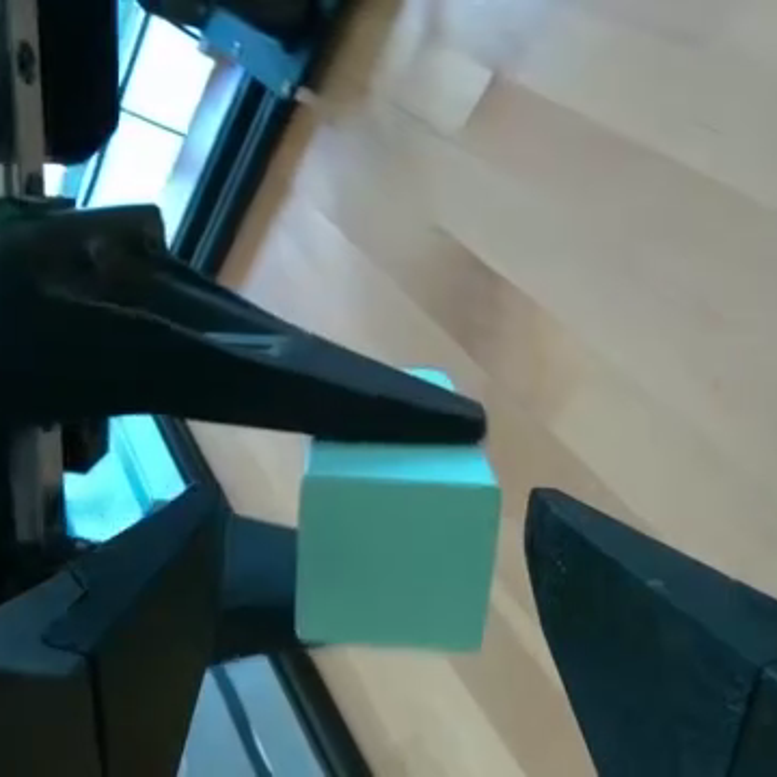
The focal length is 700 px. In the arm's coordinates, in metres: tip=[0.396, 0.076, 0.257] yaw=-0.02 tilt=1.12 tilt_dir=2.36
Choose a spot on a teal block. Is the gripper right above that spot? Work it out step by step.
Teal block: pixel (396, 547)
Going straight down, the gripper lands at: (379, 517)
Gap right in the image: about 0.005 m
Gap up in the image: about -0.005 m
Image right, in the arm's axes = (cos(yaw), sin(yaw)) = (cos(-0.02), sin(-0.02)) = (1.000, -0.020)
Image up, in the arm's axes = (-sin(yaw), cos(yaw)) = (0.020, 1.000)
Move = gap right * image right + gap up * image up = 0.005 * (1.000, -0.020) + (-0.005) * (0.020, 1.000) = (0.005, -0.005) m
Goal = tip + move = (0.396, 0.076) + (0.005, -0.005) = (0.401, 0.071) m
Distance to move = sqrt(0.005^2 + (-0.005)^2) = 0.007 m
Lined up (within 0.02 m)? 0.007 < 0.02, so yes
